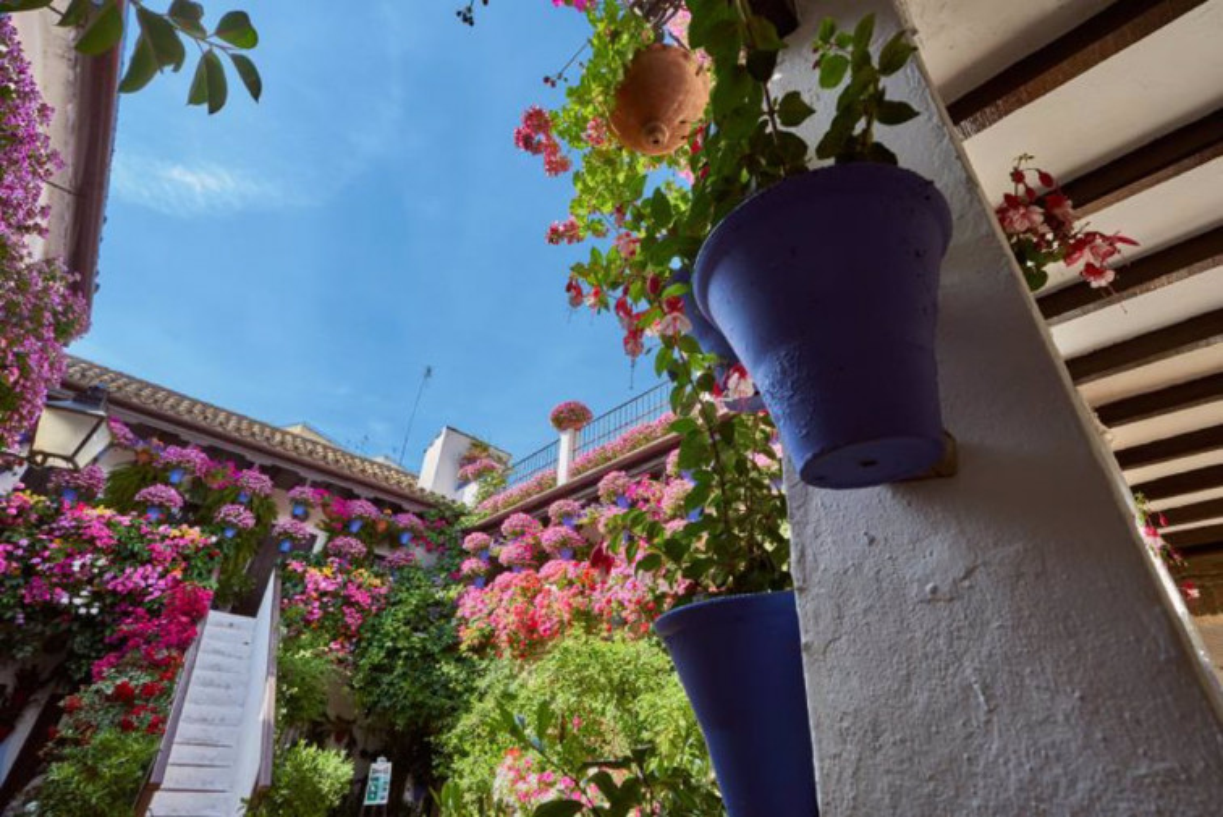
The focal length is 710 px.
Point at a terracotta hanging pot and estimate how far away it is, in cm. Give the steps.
Pixel: (660, 99)
Endpoints: (636, 151), (683, 49)
Size in the image = √((683 − 636)² + (151 − 49)²) = 112 px
True size ≈ 22.4 cm
Depth = focal length × true size ÷ size in the image = 710 × 22.4 ÷ 112 = 142.0 cm
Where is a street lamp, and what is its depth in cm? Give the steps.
Pixel: (71, 431)
Endpoints: (33, 465), (105, 397)
Size in the image = √((105 − 33)² + (465 − 397)²) = 99 px
True size ≈ 35.6 cm
Depth = focal length × true size ÷ size in the image = 710 × 35.6 ÷ 99 = 255.3 cm
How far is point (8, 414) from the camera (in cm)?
259.7
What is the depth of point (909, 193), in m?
0.82
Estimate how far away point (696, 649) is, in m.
0.95
